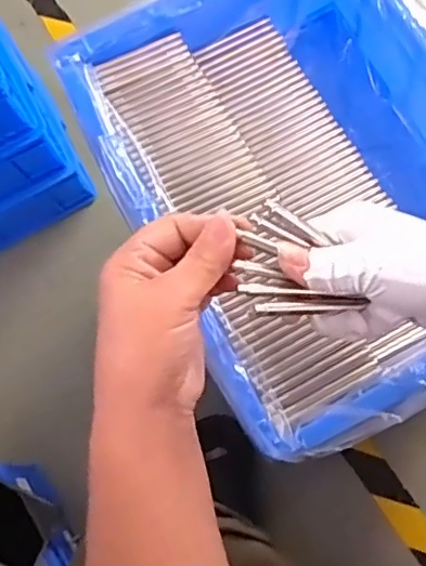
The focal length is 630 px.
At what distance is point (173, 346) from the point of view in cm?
33.6

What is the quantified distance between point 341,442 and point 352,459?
40.6 cm

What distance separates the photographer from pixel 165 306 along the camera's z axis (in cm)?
34.1

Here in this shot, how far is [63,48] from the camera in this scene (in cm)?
57.8

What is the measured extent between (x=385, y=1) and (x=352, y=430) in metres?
0.378

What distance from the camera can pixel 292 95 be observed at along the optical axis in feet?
2.012

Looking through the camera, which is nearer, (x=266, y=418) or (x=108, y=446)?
(x=108, y=446)

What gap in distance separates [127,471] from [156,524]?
0.104 ft

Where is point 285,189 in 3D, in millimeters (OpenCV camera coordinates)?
(70, -89, 592)

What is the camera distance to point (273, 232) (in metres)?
0.343

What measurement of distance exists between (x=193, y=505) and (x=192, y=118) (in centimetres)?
35.5

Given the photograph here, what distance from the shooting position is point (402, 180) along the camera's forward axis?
60.0 cm

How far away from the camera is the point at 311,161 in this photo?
23.50 inches

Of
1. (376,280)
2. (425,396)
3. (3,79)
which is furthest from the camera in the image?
(3,79)

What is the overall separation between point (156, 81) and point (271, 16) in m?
0.148

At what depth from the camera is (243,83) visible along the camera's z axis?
2.013 feet

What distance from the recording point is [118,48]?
57.5cm

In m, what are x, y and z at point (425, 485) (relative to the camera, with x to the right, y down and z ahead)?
(0.285, 0.272, 0.815)

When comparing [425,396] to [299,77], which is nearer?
[425,396]

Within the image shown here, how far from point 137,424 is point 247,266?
3.93 inches

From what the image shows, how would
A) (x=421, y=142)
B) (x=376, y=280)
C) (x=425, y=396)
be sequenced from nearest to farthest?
1. (x=376, y=280)
2. (x=425, y=396)
3. (x=421, y=142)

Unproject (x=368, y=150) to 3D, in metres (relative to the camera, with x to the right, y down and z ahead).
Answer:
(0.157, -0.134, 0.615)

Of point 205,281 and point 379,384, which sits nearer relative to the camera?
point 205,281
